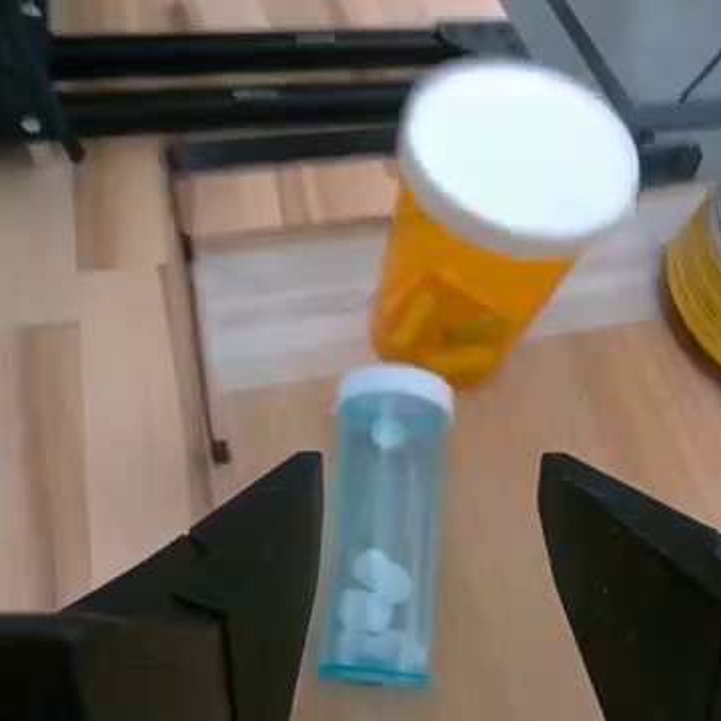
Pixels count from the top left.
the orange vial at (517, 149) - width	3.9 centimetres
the orange vial at (517, 149) estimated length	7.1 centimetres
